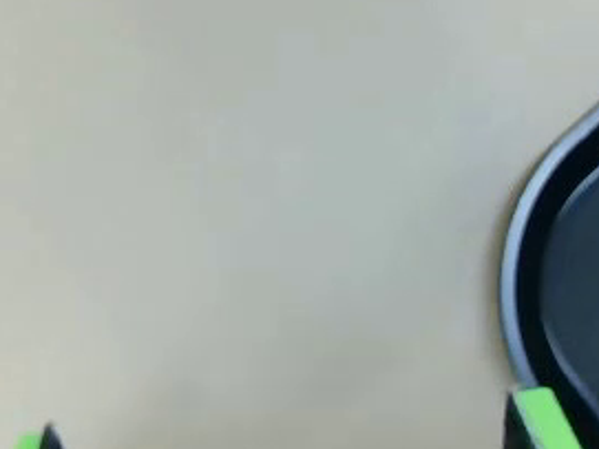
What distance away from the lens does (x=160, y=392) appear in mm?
248

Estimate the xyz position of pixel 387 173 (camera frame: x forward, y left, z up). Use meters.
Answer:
(0.246, -0.027, 0.015)

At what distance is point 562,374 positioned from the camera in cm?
23.2

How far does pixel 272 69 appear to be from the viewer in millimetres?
253

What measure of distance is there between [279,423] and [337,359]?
0.03 metres

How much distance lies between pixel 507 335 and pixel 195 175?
10.8 cm

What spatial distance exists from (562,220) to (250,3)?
12.1 centimetres

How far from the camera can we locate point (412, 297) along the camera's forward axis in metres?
0.24

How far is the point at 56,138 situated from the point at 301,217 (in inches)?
3.41

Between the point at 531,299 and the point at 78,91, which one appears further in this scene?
the point at 78,91

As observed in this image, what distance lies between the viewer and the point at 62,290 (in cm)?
25.4

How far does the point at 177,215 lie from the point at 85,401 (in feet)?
0.22

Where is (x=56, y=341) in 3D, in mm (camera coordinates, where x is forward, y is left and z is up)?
(253, 78, -39)

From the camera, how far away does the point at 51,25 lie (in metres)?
0.26

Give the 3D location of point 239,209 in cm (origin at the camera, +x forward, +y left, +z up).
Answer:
(25.0, 1.8, 0.5)

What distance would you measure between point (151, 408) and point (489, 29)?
160 mm

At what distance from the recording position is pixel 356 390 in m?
0.24

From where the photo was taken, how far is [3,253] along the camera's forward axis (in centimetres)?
25.8

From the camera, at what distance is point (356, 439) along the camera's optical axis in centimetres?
24.0
